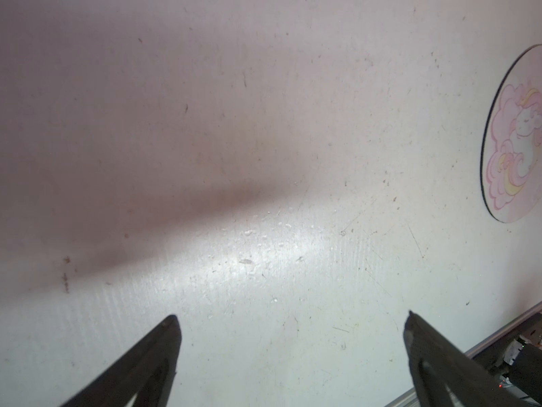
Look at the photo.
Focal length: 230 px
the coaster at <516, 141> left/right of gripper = right
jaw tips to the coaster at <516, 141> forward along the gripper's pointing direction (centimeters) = 18.7
